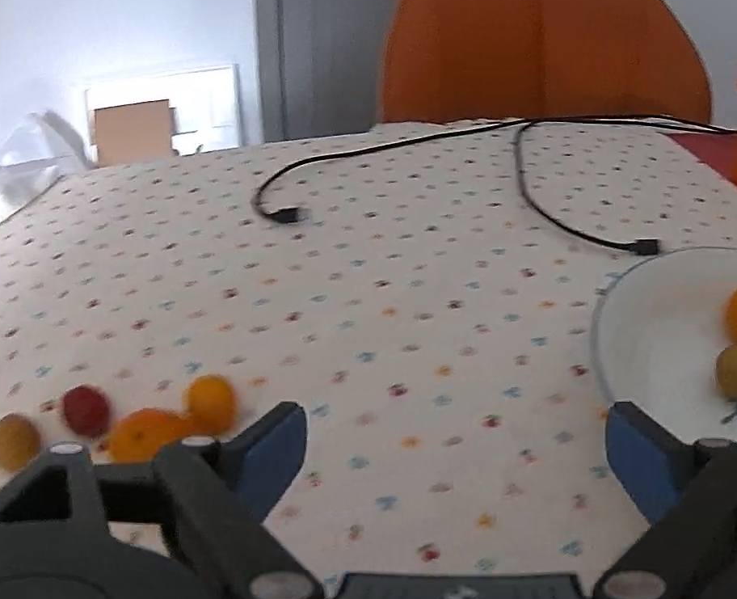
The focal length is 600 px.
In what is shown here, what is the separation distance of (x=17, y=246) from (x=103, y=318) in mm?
142

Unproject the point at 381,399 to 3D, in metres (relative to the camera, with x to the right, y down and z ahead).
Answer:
(0.006, 0.046, 0.273)

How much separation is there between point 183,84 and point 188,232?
1.38m

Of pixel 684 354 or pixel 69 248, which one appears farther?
pixel 69 248

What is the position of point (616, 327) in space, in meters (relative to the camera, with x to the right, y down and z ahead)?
(0.110, 0.013, 0.253)

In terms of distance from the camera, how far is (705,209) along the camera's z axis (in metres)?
0.41

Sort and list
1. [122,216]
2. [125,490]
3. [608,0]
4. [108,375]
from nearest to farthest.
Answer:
[125,490] < [108,375] < [122,216] < [608,0]

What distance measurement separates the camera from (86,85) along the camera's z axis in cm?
154.5

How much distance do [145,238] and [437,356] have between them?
232 millimetres

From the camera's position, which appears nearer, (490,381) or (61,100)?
(490,381)

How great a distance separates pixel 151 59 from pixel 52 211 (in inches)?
51.62

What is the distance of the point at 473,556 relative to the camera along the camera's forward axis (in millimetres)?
204

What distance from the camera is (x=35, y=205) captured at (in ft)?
1.50

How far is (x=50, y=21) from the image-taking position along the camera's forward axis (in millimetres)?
1413

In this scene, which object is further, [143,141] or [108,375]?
[143,141]

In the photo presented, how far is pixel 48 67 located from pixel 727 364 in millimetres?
1810

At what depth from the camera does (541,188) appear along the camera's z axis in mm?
440

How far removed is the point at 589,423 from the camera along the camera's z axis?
9.92 inches

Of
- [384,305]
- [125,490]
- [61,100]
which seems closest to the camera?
[125,490]

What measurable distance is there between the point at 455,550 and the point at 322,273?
19.6 centimetres

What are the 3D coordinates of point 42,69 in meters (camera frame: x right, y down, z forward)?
(-0.982, -0.643, 1.486)

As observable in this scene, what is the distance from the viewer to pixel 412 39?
67.1 centimetres

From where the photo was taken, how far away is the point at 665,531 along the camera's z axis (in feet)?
0.22
